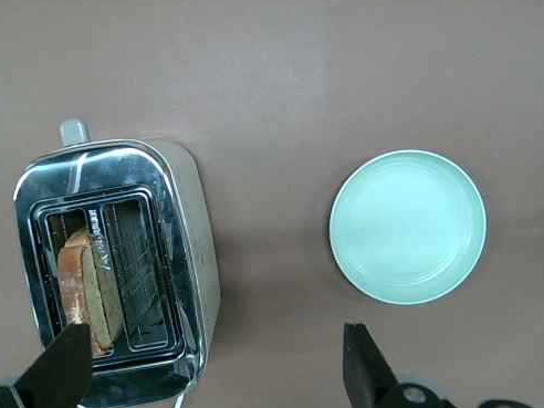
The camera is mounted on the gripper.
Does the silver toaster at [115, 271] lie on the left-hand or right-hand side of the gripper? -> Left for the silver toaster at [115, 271].
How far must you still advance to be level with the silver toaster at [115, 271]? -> 9 inches more.
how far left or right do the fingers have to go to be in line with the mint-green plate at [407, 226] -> Looks like 9 inches right.
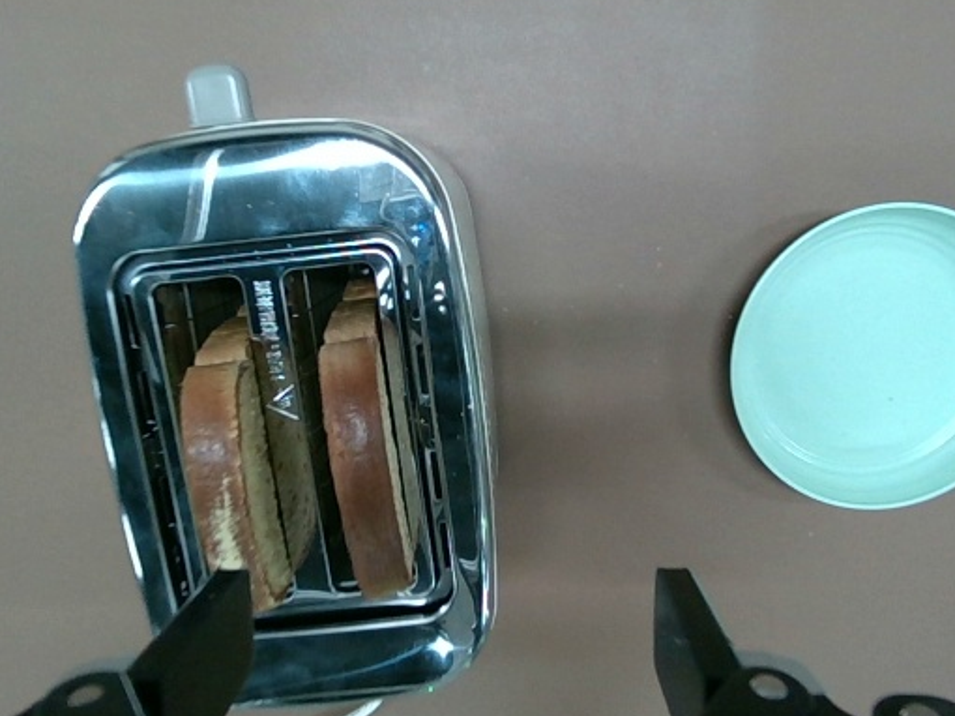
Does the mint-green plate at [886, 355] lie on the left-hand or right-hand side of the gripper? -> Right for the mint-green plate at [886, 355].
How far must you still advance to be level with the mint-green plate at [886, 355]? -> 12 inches more.
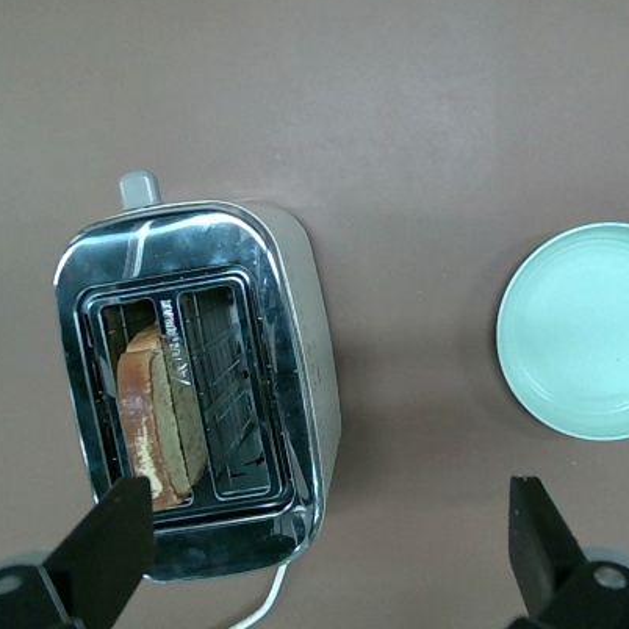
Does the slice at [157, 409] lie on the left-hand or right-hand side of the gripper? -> Left for the slice at [157, 409].
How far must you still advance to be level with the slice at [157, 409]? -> 7 inches more.
